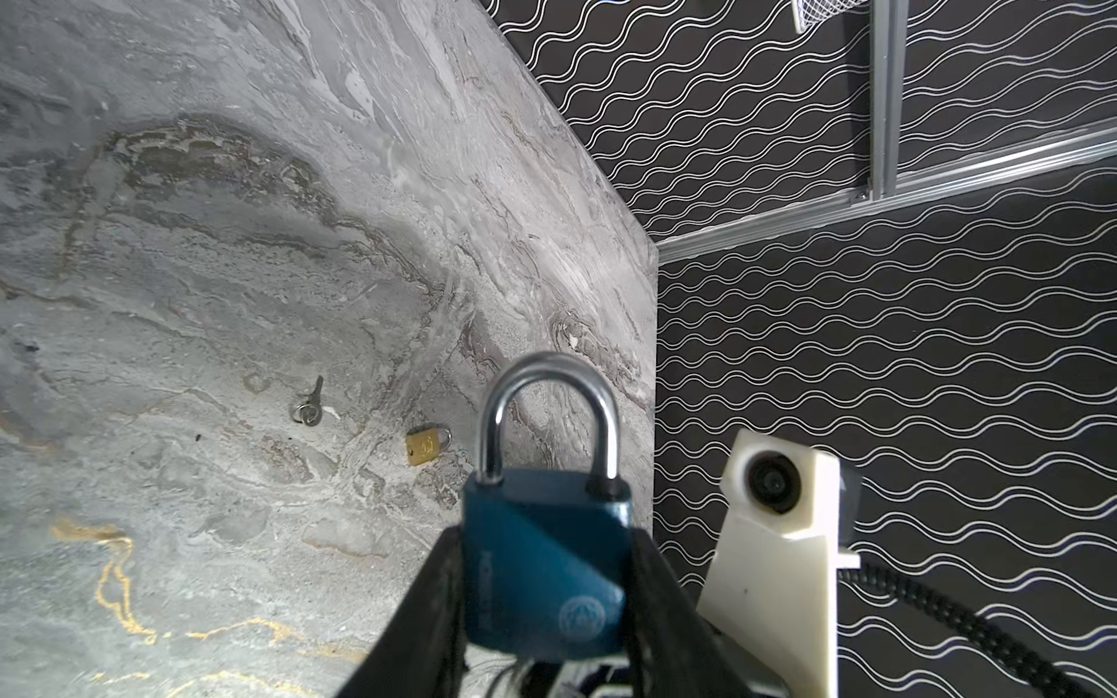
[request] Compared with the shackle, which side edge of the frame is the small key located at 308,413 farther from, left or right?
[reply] right
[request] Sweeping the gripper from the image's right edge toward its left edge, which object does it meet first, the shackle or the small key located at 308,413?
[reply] the shackle
